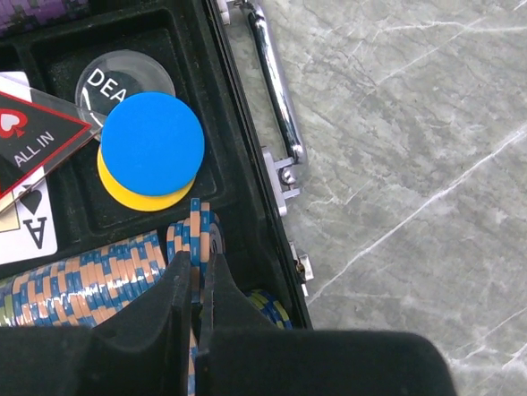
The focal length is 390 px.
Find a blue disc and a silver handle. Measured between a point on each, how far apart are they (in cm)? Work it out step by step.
Blue disc: pixel (151, 136), depth ≈ 18.5 cm
Silver handle: pixel (283, 107), depth ≈ 20.9 cm
Gap in the image plane ≈ 7.0 cm
Depth gap = 20.9 − 18.5 = 2.4 cm
Total distance = √(gap in the image plane² + depth gap²) = √(7.0² + 2.4²) = 7.4 cm
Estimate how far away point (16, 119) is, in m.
0.177
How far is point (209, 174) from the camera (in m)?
0.205
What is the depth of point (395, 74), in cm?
22.8
